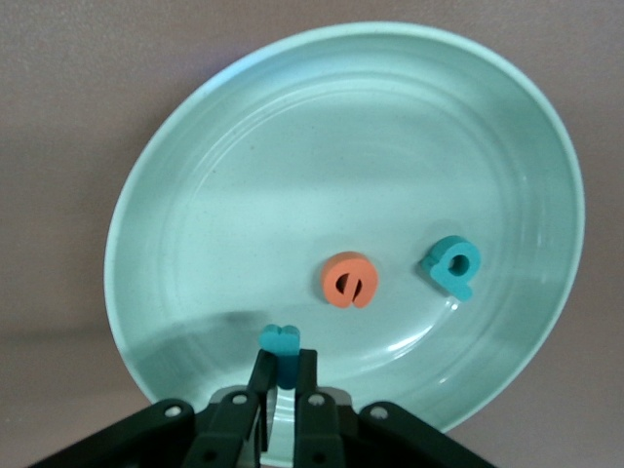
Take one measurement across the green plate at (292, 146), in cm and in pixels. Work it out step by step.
True size ≈ 18.8 cm
Opposite edges: (118, 200), (583, 242)
Size in pixels = √((583 − 118)² + (242 − 200)²) = 467 px
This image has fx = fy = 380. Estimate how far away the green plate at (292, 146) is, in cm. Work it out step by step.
Distance from the camera = focal length × true size / size in pixels = 380 × 18.8 / 467 = 15.3 cm
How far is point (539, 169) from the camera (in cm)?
15.8
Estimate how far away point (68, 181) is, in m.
0.144
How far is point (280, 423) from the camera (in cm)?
19.0
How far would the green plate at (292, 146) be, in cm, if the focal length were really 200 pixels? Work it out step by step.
Distance from the camera = focal length × true size / size in pixels = 200 × 18.8 / 467 = 8.1 cm
